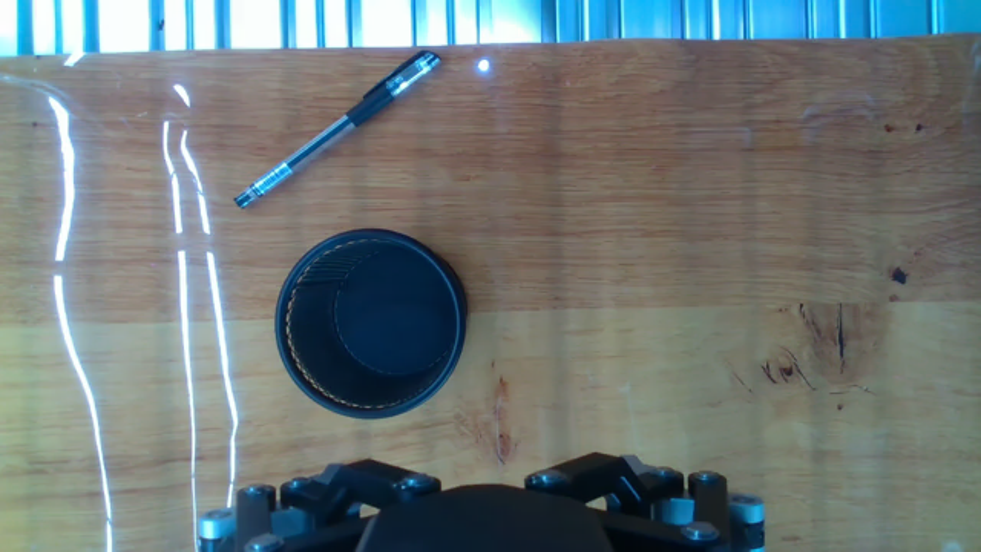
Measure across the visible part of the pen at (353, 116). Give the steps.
Physical size ~ 14.7 cm
Edges: (240, 206), (434, 53)
Size in the image = sqrt((434 - 240)**2 + (206 - 53)**2) = 247 px
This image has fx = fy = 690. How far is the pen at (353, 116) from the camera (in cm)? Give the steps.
Distance from the camera = focal length * physical size / size in the image = 690 * 14.7 / 247 = 41.1 cm
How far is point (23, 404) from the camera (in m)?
0.417
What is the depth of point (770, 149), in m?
0.422
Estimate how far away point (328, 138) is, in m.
0.416
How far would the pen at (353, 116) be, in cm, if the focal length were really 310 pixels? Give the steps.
Distance from the camera = focal length * physical size / size in the image = 310 * 14.7 / 247 = 18.4 cm
